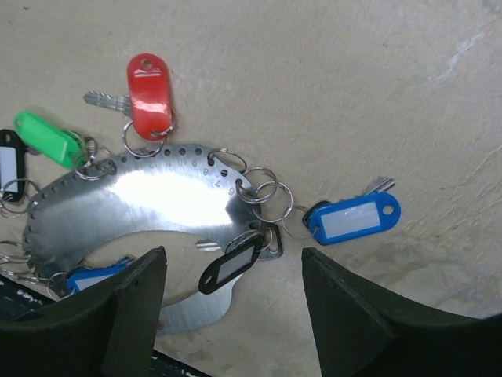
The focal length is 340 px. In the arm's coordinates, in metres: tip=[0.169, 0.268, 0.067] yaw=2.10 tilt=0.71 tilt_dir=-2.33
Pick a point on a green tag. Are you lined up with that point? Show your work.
Green tag: at (57, 143)
Spot straight below the gripper: (255, 227)
Gap right in the image: about -0.121 m
Gap up in the image: about 0.048 m
Image right, in the arm's axes = (cos(yaw), sin(yaw)) = (cos(2.10), sin(2.10)) = (-0.505, 0.863)
Image up, in the arm's axes = (-sin(yaw), cos(yaw)) = (-0.863, -0.505)
Move = gap right * image right + gap up * image up = -0.121 * (-0.505, 0.863) + 0.048 * (-0.863, -0.505) = (0.020, -0.129) m
New position = tip + move = (0.169, 0.268) + (0.020, -0.129) = (0.189, 0.139) m
Distance to move = sqrt(0.020^2 + (-0.129)^2) = 0.131 m
Lined up (within 0.02 m)? 0.131 >= 0.02, so no
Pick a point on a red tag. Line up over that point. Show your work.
Red tag: at (147, 68)
Spot straight below the gripper: (255, 227)
Gap right in the image: about -0.061 m
Gap up in the image: about 0.090 m
Image right, in the arm's axes = (cos(yaw), sin(yaw)) = (cos(2.10), sin(2.10)) = (-0.505, 0.863)
Image up, in the arm's axes = (-sin(yaw), cos(yaw)) = (-0.863, -0.505)
Move = gap right * image right + gap up * image up = -0.061 * (-0.505, 0.863) + 0.090 * (-0.863, -0.505) = (-0.047, -0.098) m
New position = tip + move = (0.169, 0.268) + (-0.047, -0.098) = (0.122, 0.170) m
Distance to move = sqrt((-0.047)^2 + (-0.098)^2) = 0.109 m
Lined up already (within 0.02 m)? 0.109 >= 0.02, so no
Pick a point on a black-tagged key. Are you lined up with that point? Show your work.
Black-tagged key: at (6, 141)
Spot straight below the gripper: (255, 227)
Gap right in the image: about -0.166 m
Gap up in the image: about 0.049 m
Image right, in the arm's axes = (cos(yaw), sin(yaw)) = (cos(2.10), sin(2.10)) = (-0.505, 0.863)
Image up, in the arm's axes = (-sin(yaw), cos(yaw)) = (-0.863, -0.505)
Move = gap right * image right + gap up * image up = -0.166 * (-0.505, 0.863) + 0.049 * (-0.863, -0.505) = (0.042, -0.168) m
New position = tip + move = (0.169, 0.268) + (0.042, -0.168) = (0.211, 0.100) m
Distance to move = sqrt(0.042^2 + (-0.168)^2) = 0.173 m
Lined up (within 0.02 m)? 0.173 >= 0.02, so no
